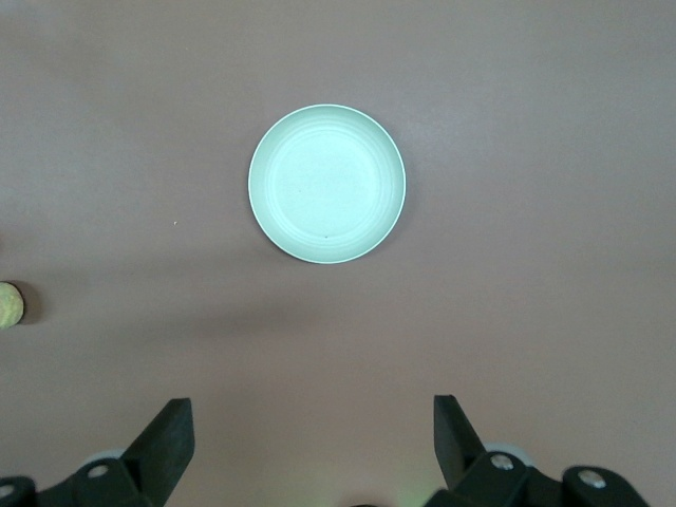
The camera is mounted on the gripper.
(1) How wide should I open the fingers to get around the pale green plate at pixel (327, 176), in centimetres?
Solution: 22.4
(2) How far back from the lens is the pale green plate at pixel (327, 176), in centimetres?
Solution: 59.8
